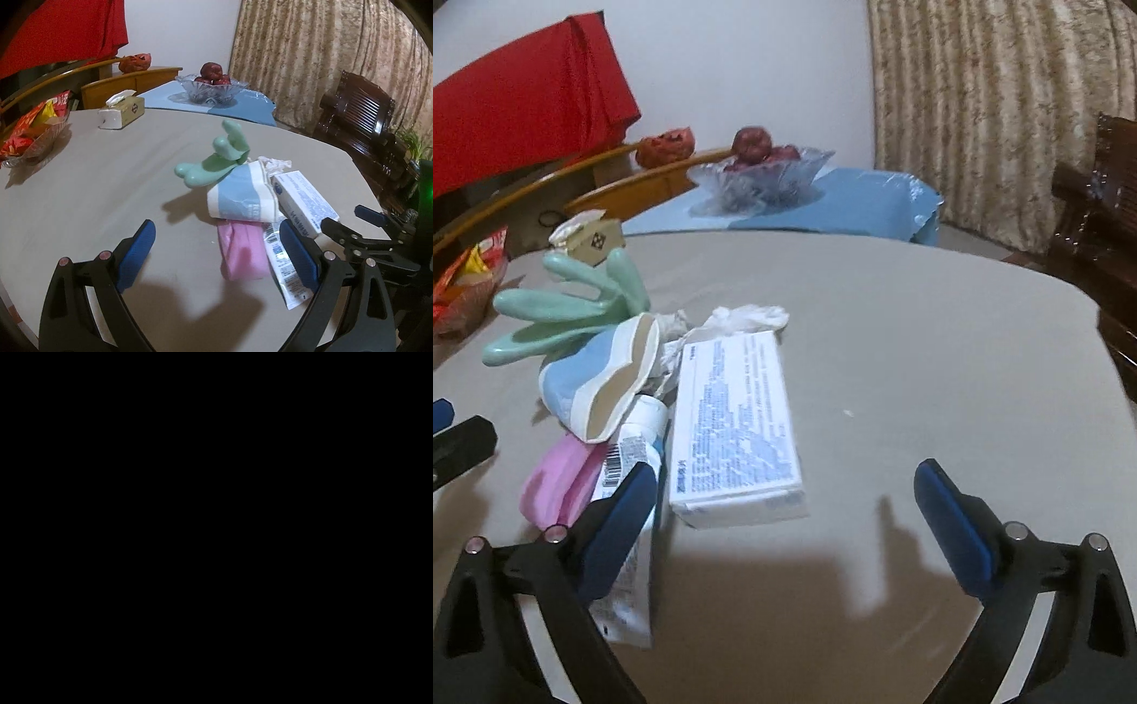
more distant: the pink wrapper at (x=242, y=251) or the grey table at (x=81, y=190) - the grey table
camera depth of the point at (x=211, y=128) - 392mm
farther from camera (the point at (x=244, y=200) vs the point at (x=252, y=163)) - the point at (x=252, y=163)
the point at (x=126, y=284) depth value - 61mm
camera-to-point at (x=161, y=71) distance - 1042mm
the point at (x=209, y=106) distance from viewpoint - 521mm
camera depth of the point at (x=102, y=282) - 47mm
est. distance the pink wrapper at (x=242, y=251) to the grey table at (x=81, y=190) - 253mm
